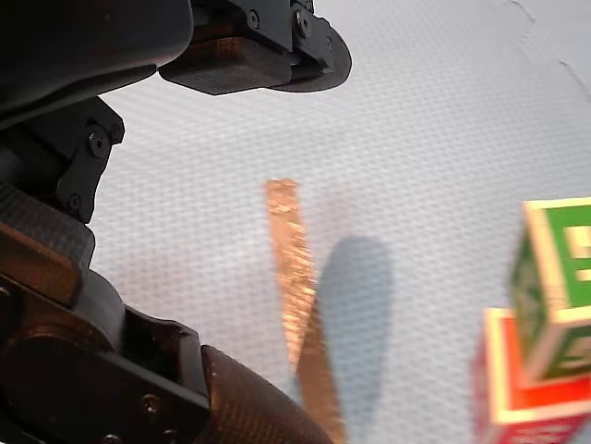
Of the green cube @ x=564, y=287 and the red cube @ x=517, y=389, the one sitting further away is the red cube.
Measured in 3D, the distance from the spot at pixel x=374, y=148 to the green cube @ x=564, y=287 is 134 millimetres.
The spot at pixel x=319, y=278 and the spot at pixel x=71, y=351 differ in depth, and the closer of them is the spot at pixel x=71, y=351.
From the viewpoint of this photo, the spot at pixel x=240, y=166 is 243 millimetres away.
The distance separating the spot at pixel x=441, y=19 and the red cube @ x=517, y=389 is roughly 209 millimetres.
